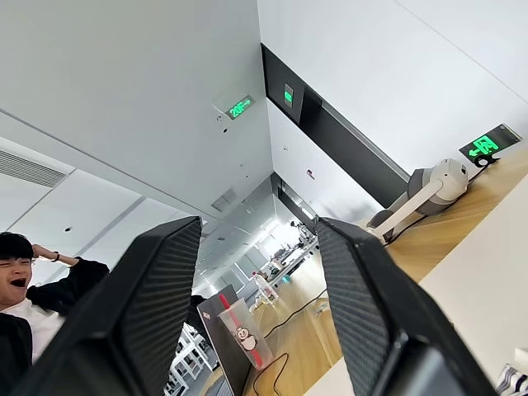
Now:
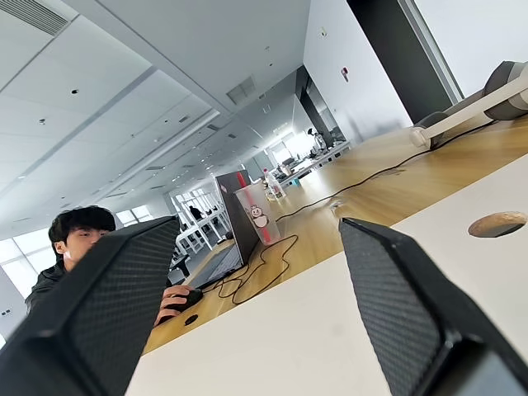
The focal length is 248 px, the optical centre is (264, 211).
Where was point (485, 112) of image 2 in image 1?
[416, 211]
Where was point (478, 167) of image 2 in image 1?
[421, 264]
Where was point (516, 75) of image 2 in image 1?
[427, 180]
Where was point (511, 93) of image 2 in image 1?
[428, 195]
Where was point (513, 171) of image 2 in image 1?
[444, 271]
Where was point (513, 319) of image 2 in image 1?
out of view
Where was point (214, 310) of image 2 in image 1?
out of view
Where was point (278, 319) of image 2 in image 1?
out of view
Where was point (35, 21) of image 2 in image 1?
[35, 177]
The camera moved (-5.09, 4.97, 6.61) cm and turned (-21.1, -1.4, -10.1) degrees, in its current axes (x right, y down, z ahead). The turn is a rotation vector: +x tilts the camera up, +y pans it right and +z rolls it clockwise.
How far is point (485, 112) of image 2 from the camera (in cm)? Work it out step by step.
Match in image 1: (416, 211)
Lens distortion: small
Corrected for the turn = (416, 211) rotated by (21.1, 1.4, 10.1) degrees = (438, 145)
Parallax in x = 438 - 485 = -47 px
Pixels from centre = 438 - 264 = 174 px
Depth = (focal length * move right - pixels from centre * move ahead) / parallax = (248 * (-5.09) - 174 * 6.61) / (-47) = (-1262.32 - 1150.14) / (-47) = -2412.46 / (-47) = 51.3 cm
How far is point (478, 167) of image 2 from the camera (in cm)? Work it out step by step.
Match in image 1: (421, 264)
Lens distortion: small
Corrected for the turn = (421, 264) rotated by (21.1, 1.4, 10.1) degrees = (421, 199)
Parallax in x = 421 - 478 = -57 px
Pixels from centre = 421 - 264 = 157 px
Depth = (focal length * move right - pixels from centre * move ahead) / parallax = (248 * (-5.09) - 157 * 6.61) / (-57) = (-1262.32 - 1037.77) / (-57) = -2300.09 / (-57) = 40.4 cm
